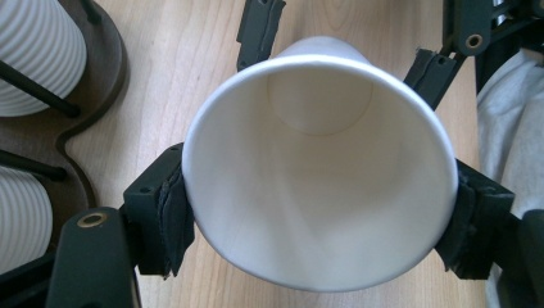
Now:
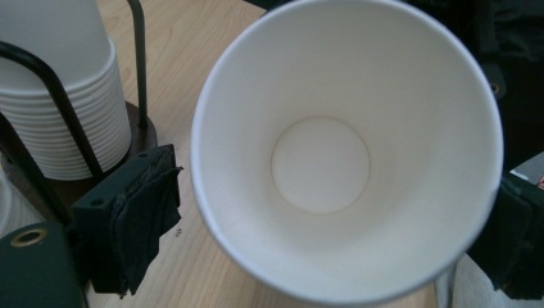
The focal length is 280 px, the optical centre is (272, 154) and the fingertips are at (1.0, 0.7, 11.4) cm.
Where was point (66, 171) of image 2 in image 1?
[14, 106]
